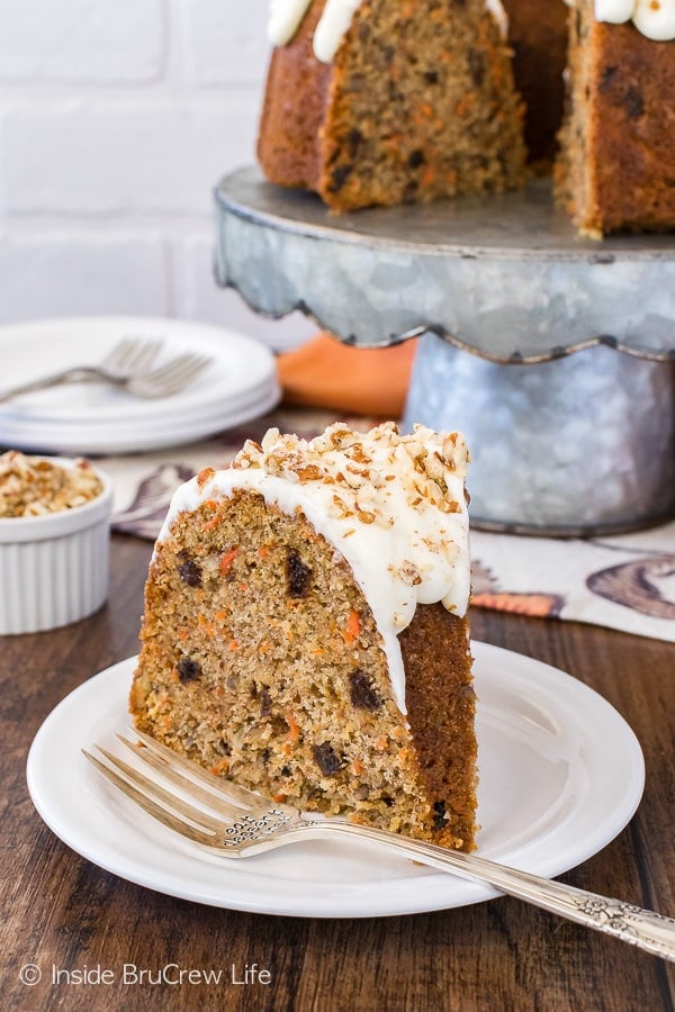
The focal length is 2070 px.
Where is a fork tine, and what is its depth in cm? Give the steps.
Pixel: (158, 800)
Endpoints: (82, 749), (217, 841)
Apparent size = √((217 − 82)² + (841 − 749)²) = 163 px
Physical size ≈ 4.4 cm
Distance = focal length × physical size ÷ apparent size = 2070 × 4.4 ÷ 163 = 55.9 cm
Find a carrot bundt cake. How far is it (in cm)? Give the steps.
Pixel: (323, 629)
Endpoints: (276, 430), (360, 821)
Apparent size = √((360 − 276)² + (821 − 430)²) = 400 px
Physical size ≈ 10.9 cm
Distance = focal length × physical size ÷ apparent size = 2070 × 10.9 ÷ 400 = 56.4 cm
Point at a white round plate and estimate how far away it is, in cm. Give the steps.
Pixel: (522, 801)
Endpoints: (50, 823), (644, 778)
Apparent size = √((644 − 50)² + (823 − 778)²) = 596 px
Physical size ≈ 15.9 cm
Distance = focal length × physical size ÷ apparent size = 2070 × 15.9 ÷ 596 = 55.2 cm
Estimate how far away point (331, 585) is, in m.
0.552
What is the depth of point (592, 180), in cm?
71.9
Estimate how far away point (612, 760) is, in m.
0.571
